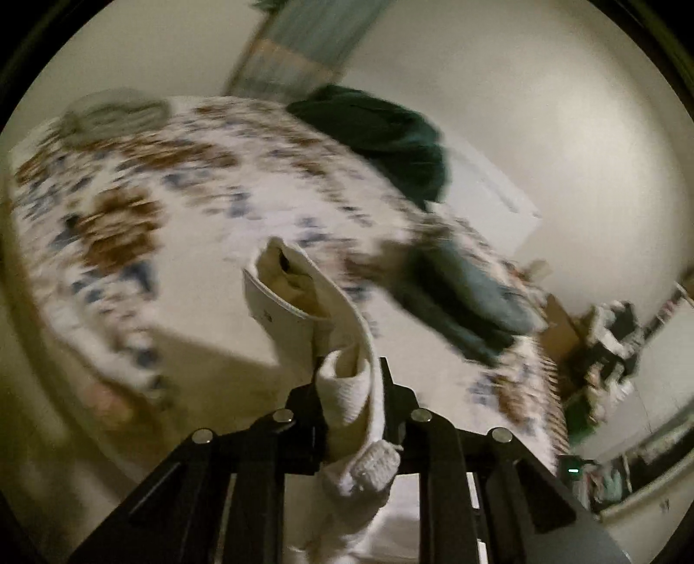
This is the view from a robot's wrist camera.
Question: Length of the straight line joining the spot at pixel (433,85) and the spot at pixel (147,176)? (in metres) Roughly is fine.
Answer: 2.01

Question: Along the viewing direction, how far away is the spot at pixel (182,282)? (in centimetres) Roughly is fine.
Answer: 35

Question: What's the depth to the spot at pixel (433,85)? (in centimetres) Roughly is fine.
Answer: 148

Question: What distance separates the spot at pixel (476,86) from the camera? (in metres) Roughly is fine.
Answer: 1.39

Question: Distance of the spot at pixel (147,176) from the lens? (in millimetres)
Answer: 421

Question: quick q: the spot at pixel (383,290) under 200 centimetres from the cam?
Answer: yes

